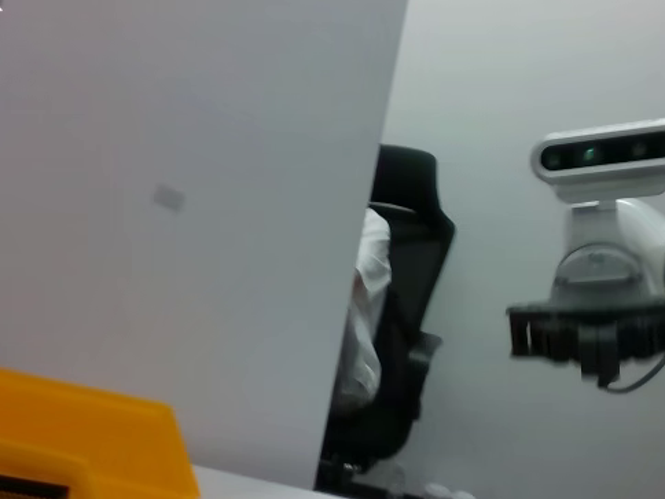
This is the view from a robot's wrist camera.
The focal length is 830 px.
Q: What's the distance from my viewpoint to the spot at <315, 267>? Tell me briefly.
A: The estimated depth of the spot at <315, 267> from the camera is 0.86 metres.
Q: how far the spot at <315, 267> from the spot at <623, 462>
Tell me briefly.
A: Between the spot at <315, 267> and the spot at <623, 462>, the distance is 2.30 metres.
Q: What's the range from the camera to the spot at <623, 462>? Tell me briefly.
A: From where the picture was taken, the spot at <623, 462> is about 2.82 metres away.
